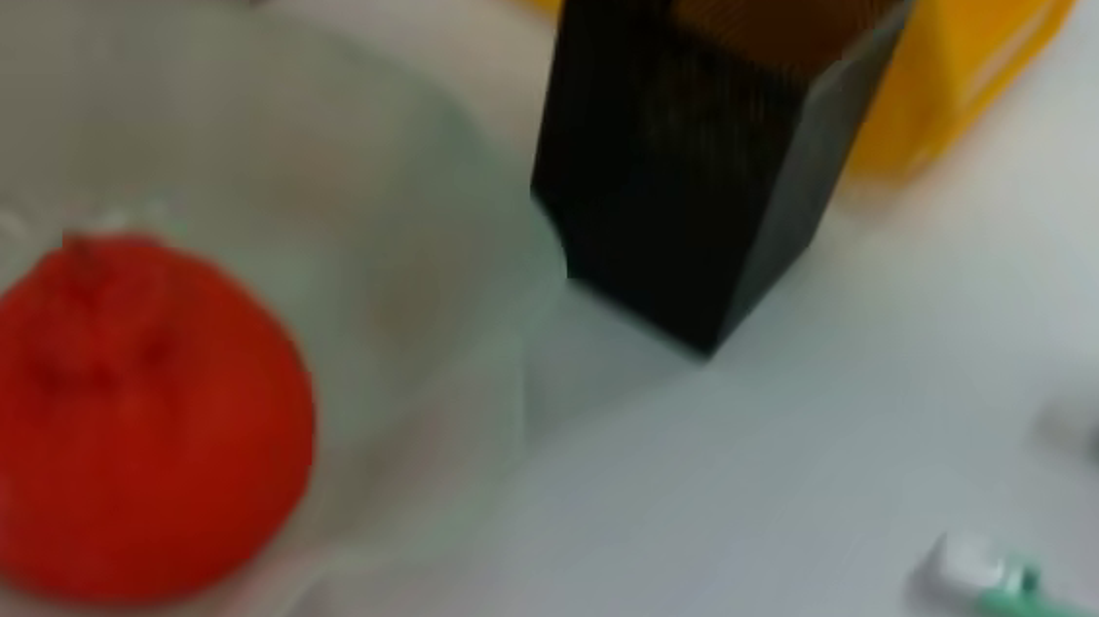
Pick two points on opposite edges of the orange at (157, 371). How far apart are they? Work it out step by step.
True span ≈ 7.9 cm
Endpoints: (157, 240), (157, 602)
Span in the image = 602 − 240 = 362 px
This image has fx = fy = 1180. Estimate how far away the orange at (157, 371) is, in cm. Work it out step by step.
Depth = focal length × true span ÷ span in the image = 1180 × 7.9 ÷ 362 = 25.8 cm
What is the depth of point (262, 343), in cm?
27.9
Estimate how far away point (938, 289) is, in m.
0.393
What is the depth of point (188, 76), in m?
0.343
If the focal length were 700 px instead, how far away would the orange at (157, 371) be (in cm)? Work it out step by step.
Depth = focal length × true span ÷ span in the image = 700 × 7.9 ÷ 362 = 15.3 cm
